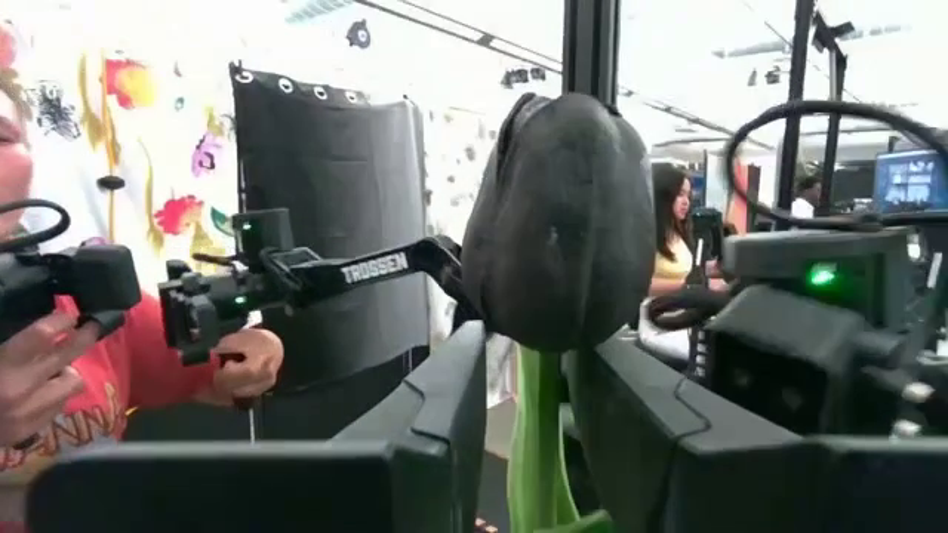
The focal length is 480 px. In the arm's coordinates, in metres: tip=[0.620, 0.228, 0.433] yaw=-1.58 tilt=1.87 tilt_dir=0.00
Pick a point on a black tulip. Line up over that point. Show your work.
Black tulip: pixel (559, 222)
Going straight down, the gripper lands at: (512, 437)
Offset right in the picture: about 0.002 m
Offset up in the picture: about -0.028 m (measured in the arm's xy plane; from this camera angle, the point appears above the landing spot)
Picture right, in the arm's axes = (cos(yaw), sin(yaw)) = (cos(-1.58), sin(-1.58)) = (-0.009, -1.000)
Picture up, in the arm's axes = (-sin(yaw), cos(yaw)) = (1.000, -0.009)
Move = offset right * picture right + offset up * picture up = 0.002 * (-0.009, -1.000) + (-0.028) * (1.000, -0.009) = (-0.028, -0.002) m
New position = tip + move = (0.620, 0.228) + (-0.028, -0.002) = (0.592, 0.226) m
Distance to move = sqrt((-0.028)^2 + (-0.002)^2) = 0.028 m
Lined up before the move (within 0.02 m)? 0.028 >= 0.02, so no
